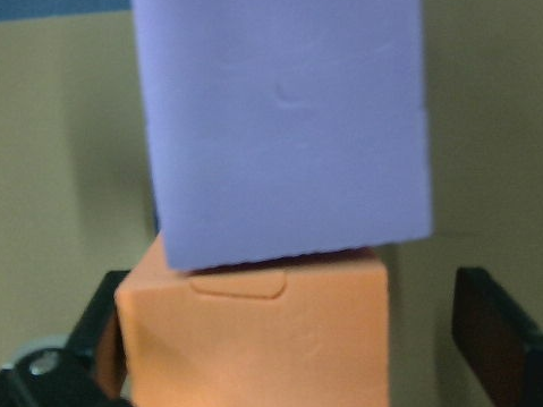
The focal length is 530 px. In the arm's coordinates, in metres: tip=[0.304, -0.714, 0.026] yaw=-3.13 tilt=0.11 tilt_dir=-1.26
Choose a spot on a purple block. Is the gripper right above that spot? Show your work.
Purple block: pixel (281, 104)
Going straight down, the gripper lands at: (294, 282)
Error right in the picture ≈ -0.002 m
Error up in the picture ≈ 0.054 m
Picture right, in the arm's axes = (cos(yaw), sin(yaw)) = (cos(-3.13), sin(-3.13)) = (-1.000, -0.012)
Picture up, in the arm's axes = (-sin(yaw), cos(yaw)) = (0.012, -1.000)
Move = error right × picture right + error up × picture up = -0.002 × (-1.000, -0.012) + 0.054 × (0.012, -1.000) = (0.003, -0.054) m
New position = tip + move = (0.304, -0.714) + (0.003, -0.054) = (0.307, -0.768) m
Length of the move = √(0.003² + (-0.054)²) = 0.054 m
Lined up (within 0.02 m)? 0.054 ≥ 0.02, so no
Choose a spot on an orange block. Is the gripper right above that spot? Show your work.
Orange block: pixel (259, 348)
Going straight down, the gripper lands at: (294, 282)
Error right in the picture ≈ -0.008 m
Error up in the picture ≈ -0.001 m
Picture right, in the arm's axes = (cos(yaw), sin(yaw)) = (cos(-3.13), sin(-3.13)) = (-1.000, -0.012)
Picture up, in the arm's axes = (-sin(yaw), cos(yaw)) = (0.012, -1.000)
Move = error right × picture right + error up × picture up = -0.008 × (-1.000, -0.012) + (-0.001) × (0.012, -1.000) = (0.008, 0.001) m
New position = tip + move = (0.304, -0.714) + (0.008, 0.001) = (0.312, -0.713) m
Length of the move = √(0.008² + 0.001²) = 0.008 m
Lined up (within 0.02 m)? 0.008 < 0.02, so yes
